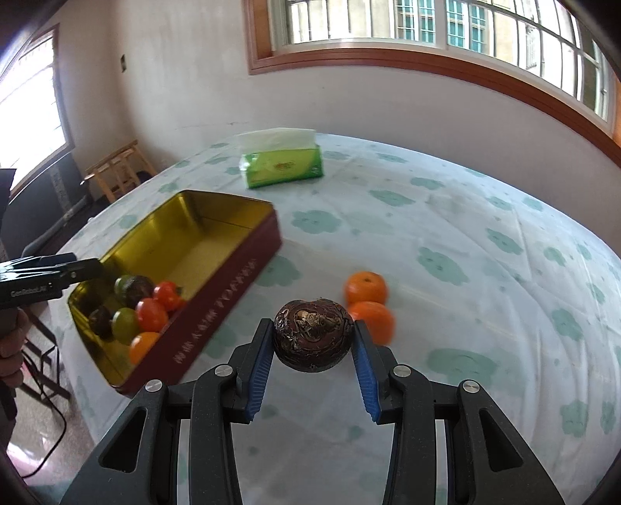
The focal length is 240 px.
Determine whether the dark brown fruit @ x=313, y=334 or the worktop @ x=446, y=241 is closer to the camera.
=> The dark brown fruit is closer.
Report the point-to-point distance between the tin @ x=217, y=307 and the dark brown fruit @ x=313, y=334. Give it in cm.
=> Roughly 12.3 cm in a straight line.
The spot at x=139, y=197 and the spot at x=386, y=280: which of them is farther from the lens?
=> Probably the spot at x=139, y=197.
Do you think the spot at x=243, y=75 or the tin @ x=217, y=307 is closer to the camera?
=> It's the tin @ x=217, y=307.
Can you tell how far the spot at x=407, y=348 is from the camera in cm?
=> Approximately 17.7 cm.
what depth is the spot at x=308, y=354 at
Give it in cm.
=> I'd say 10.1 cm.
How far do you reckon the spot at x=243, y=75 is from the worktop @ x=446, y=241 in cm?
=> 110.1 cm
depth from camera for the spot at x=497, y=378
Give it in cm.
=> Its depth is about 14.2 cm.
